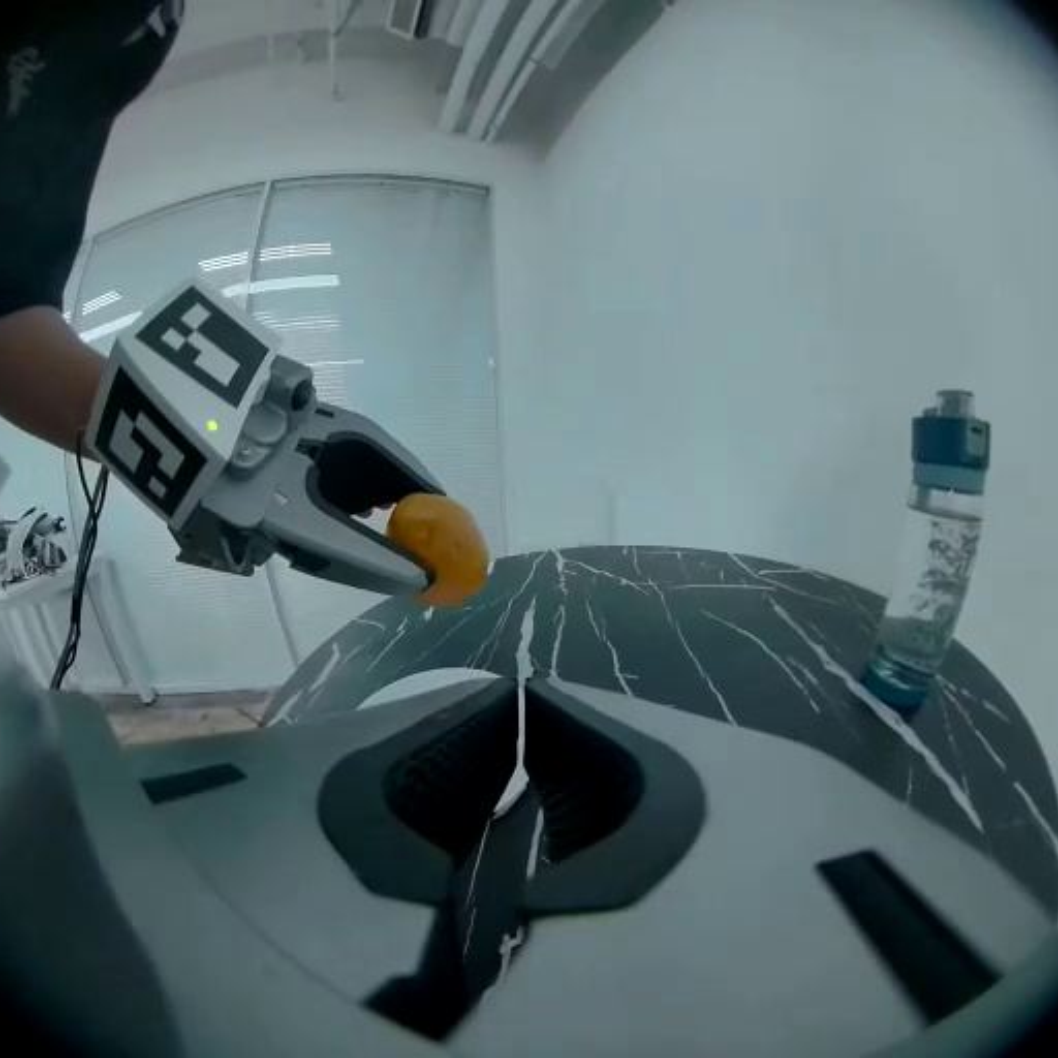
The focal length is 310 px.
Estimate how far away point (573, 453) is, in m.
1.203
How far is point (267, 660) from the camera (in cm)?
113.1
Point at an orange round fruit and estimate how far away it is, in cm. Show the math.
Position in the image: (441, 552)
Endpoints: (415, 494), (466, 600)
Apparent size = sqrt((466 - 415)**2 + (600 - 494)**2) = 118 px
Actual size ~ 7.3 cm
Distance from the camera = focal length * actual size / apparent size = 310 * 7.3 / 118 = 19.2 cm
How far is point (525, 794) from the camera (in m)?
0.158
